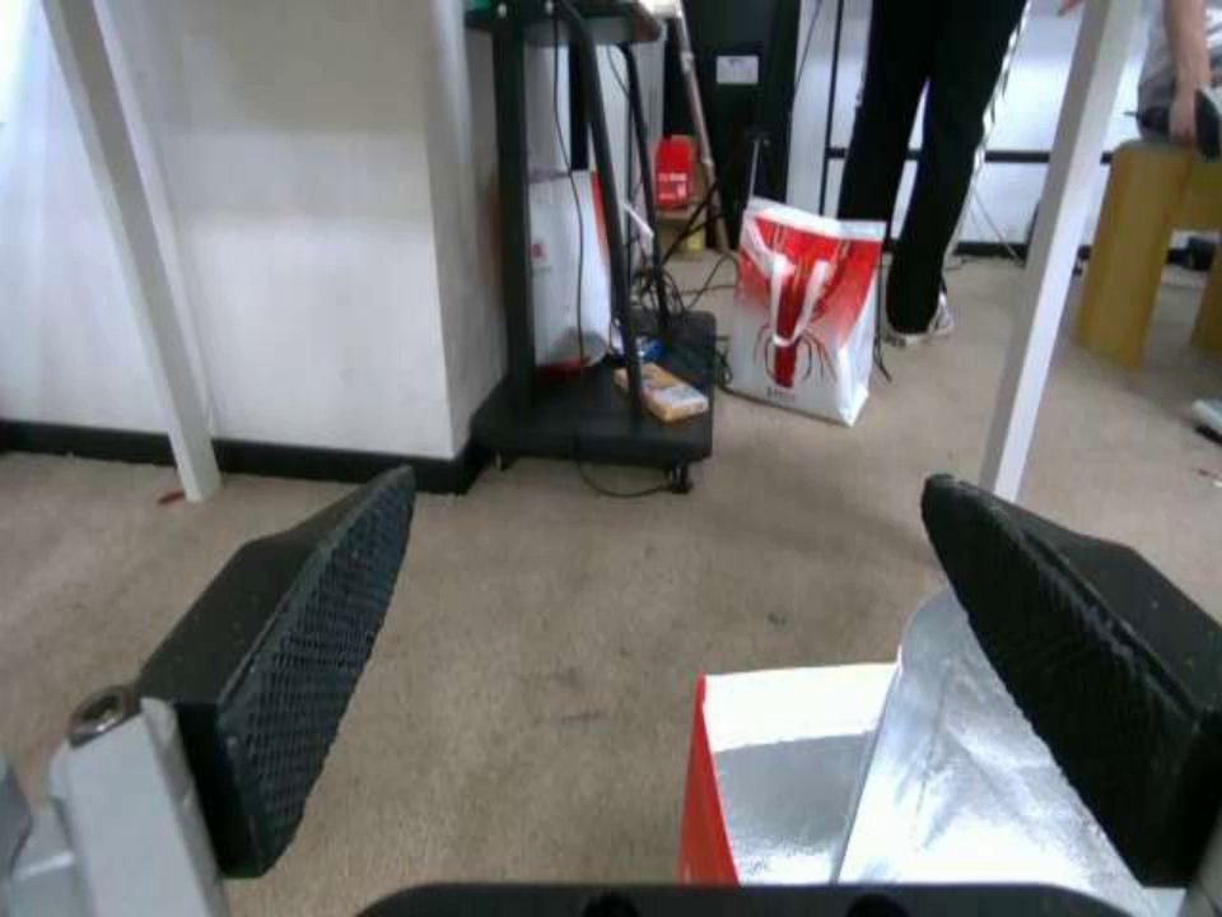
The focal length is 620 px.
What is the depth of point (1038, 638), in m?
0.091
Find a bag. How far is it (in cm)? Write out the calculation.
Pixel: (808, 269)
Endpoints: (735, 305), (874, 318)
Size in the image = √((874 − 735)² + (318 − 305)²) = 140 px
Actual size ≈ 27.5 cm
Distance from the camera = focal length × actual size ÷ size in the image = 620 × 27.5 ÷ 140 = 121.8 cm
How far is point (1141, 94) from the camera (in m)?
1.522
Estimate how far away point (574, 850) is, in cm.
53.7
